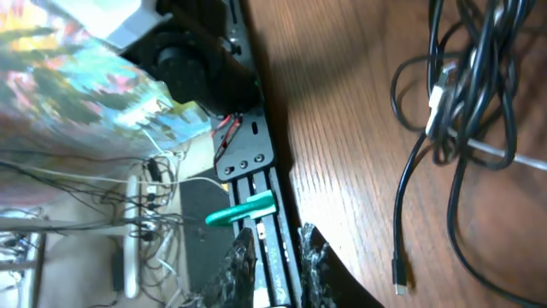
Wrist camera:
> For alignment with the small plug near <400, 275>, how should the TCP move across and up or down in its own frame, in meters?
0.10 m to the right, 0.11 m down.
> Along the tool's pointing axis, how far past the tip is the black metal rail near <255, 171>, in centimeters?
Approximately 18 cm.
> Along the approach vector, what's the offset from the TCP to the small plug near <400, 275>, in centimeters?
Approximately 9 cm.
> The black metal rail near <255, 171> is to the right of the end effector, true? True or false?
False.
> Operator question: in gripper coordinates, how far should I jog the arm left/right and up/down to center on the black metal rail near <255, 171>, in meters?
0.02 m to the left, 0.06 m down.
